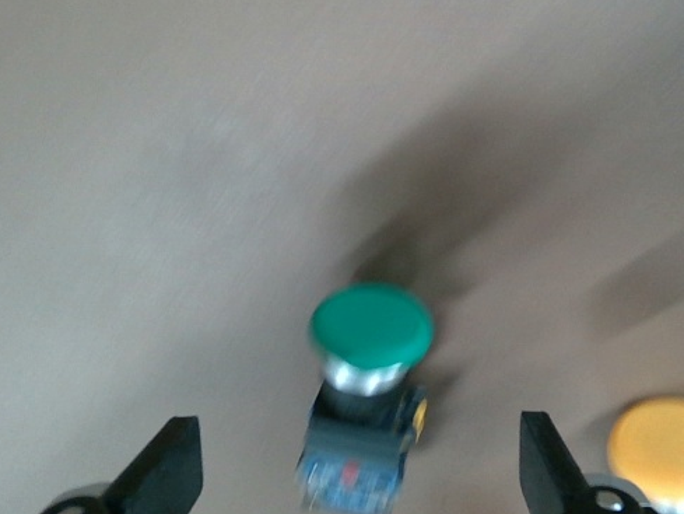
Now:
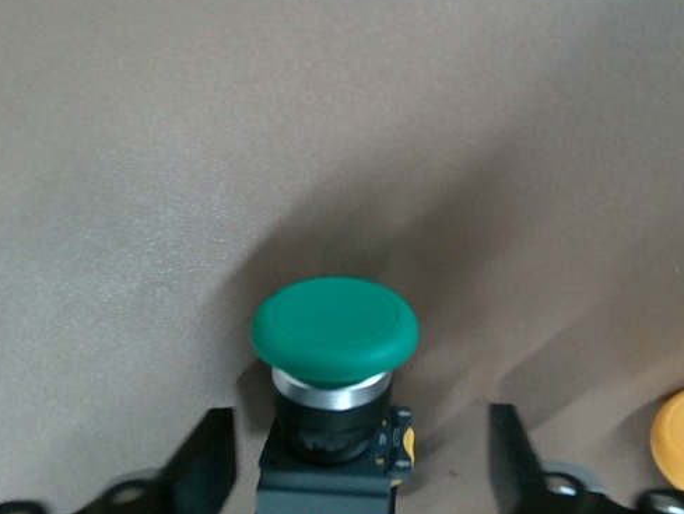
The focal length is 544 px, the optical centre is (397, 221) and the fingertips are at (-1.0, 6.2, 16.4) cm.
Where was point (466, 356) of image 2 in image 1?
[471, 354]
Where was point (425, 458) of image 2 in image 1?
[434, 426]
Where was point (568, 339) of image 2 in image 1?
[553, 351]
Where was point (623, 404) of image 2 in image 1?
[593, 406]
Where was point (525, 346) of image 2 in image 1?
[518, 352]
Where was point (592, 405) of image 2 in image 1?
[568, 404]
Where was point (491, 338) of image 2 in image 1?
[492, 342]
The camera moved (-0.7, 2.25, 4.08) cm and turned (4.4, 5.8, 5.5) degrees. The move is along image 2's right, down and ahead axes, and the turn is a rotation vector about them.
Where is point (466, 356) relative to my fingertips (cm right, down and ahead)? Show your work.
Same point in image 1: (471, 354)
Lens distortion: small
Without the rotation = (471, 354) rotated by (-4.4, -5.8, -5.5) degrees = (431, 392)
Shift in y = 392 - 356 = 36 px
Pixels from centre = 392 - 221 = 171 px
Depth = (focal length × move down - pixels from centre × move ahead) / shift = (544 × 2.25 - 171 × 4.08) / 36 = (1224 - 697.68) / 36 = 526.32 / 36 = 14.6 cm
Right of the camera = (x - centre x) × depth / focal length = (466 - 397) × 14.6 / 544 = 1.9 cm
Down from the camera = (y - centre y) × depth / focal length = (356 - 221) × 14.6 / 544 = 3.6 cm
Offset = (right, down, depth) - fingertips = (1.9, 3.6, 14.6) - (-1.0, 6.2, 16.4) = (2.9, -2.6, -1.8) cm
Between the fingers? no
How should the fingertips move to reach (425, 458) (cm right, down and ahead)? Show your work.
Same point in image 1: (434, 426)
Lens distortion: small
Without the rotation = (434, 426) rotated by (-4.4, -5.8, -5.5) degrees = (401, 472)
Shift in x = 401 - 425 = -24 px
Pixels from centre = 401 - 397 = 4 px
Depth = (focal length × move right - pixels from centre × move ahead) / shift = (544 × (-0.7) - 4 × 4.08) / (-24) = (-380.8 - 16.32) / (-24) = -397.12 / (-24) = 16.5 cm
Right of the camera = (x - centre x) × depth / focal length = (425 - 397) × 16.5 / 544 = 0.8 cm
Down from the camera = (y - centre y) × depth / focal length = (458 - 221) × 16.5 / 544 = 7.2 cm
Offset = (right, down, depth) - fingertips = (0.8, 7.2, 16.5) - (-1.0, 6.2, 16.4) = (1.8, 1.0, 0.1) cm
Between the fingers? maybe
